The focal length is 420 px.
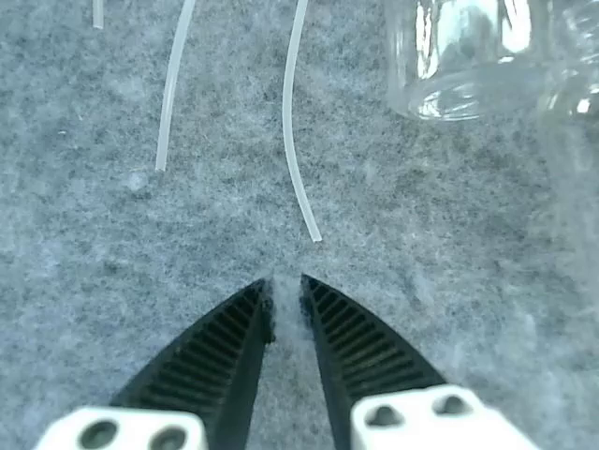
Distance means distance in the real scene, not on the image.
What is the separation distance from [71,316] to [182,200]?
53mm

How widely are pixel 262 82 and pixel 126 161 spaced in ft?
0.172

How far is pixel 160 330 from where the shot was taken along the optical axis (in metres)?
0.137

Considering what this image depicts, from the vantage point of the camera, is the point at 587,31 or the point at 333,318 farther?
the point at 587,31

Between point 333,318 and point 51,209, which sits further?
point 51,209

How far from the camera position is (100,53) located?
0.144 meters

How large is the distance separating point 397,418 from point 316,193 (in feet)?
0.249

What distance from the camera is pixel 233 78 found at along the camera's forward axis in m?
0.140

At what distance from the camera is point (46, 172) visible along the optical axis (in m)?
0.144

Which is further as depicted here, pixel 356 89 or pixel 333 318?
pixel 356 89

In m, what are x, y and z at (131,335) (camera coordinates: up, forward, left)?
(-0.036, 0.138, 0.054)

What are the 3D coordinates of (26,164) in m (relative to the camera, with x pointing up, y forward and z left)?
(0.020, 0.144, 0.092)

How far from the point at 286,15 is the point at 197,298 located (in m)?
0.097

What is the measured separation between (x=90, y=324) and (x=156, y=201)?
4.6 cm

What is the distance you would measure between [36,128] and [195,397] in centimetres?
11.3

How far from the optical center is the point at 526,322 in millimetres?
131

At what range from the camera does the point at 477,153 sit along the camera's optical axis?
0.135m

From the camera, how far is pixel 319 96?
0.454 feet

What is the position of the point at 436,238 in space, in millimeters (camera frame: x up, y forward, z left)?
(-5, 134, -44)

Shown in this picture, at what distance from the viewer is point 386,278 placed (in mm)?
134

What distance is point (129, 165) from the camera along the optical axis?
0.465 feet
